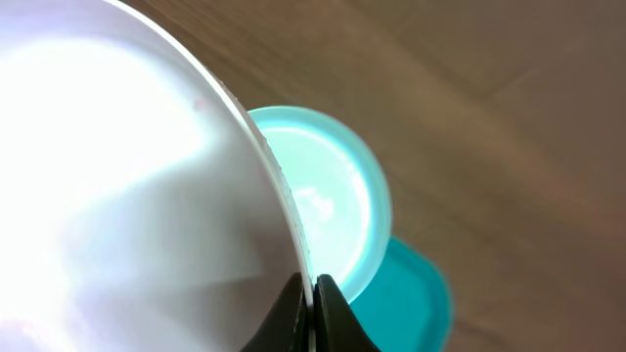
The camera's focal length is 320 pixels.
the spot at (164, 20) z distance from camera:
0.30 m
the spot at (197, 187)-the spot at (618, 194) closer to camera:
the spot at (197, 187)
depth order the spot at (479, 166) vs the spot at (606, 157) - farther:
the spot at (606, 157)
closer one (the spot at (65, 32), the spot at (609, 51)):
the spot at (65, 32)
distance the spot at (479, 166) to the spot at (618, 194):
0.25 m
